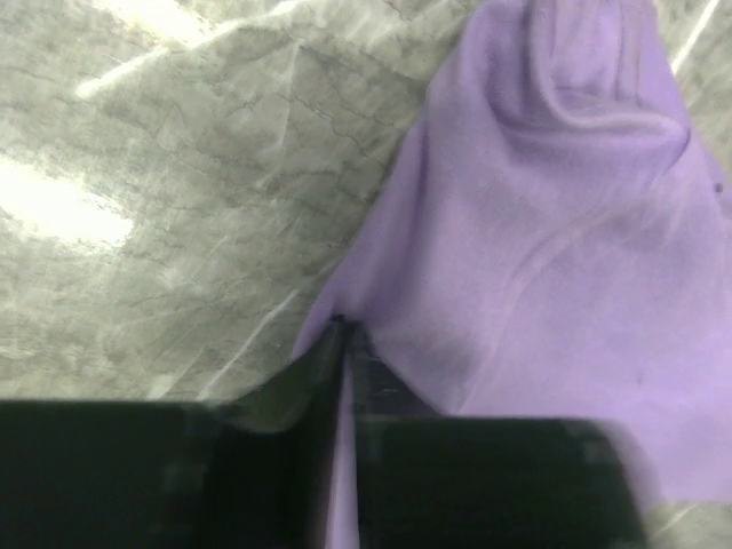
does the point at (610, 128) sit closer to the lens than the point at (487, 414) does
Return a boolean.
True

Estimate how far from the lens the point at (492, 47) is. I need it in centimetres.
13.0

Which has the larger distance to the camera, the point at (109, 96) or the point at (223, 294)?
point at (223, 294)

